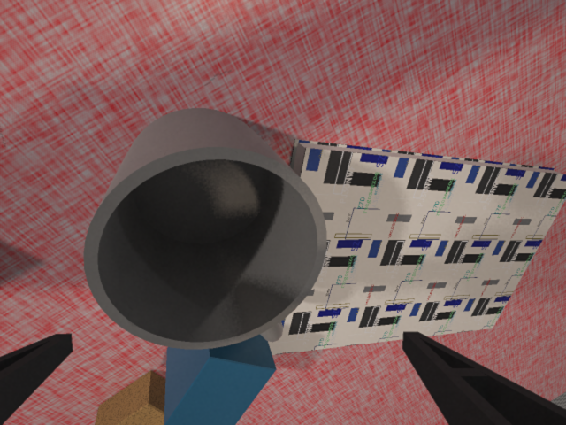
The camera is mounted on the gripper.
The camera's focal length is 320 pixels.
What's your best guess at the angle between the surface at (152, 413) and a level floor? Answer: 1 deg
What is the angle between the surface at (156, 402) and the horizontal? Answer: 89 deg
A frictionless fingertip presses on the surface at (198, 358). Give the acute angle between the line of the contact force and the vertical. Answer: 90 deg
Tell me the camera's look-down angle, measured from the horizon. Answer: 59 deg
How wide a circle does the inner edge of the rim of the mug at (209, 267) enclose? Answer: 0.074 m
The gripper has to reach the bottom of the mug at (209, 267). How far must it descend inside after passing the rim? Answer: 0.074 m
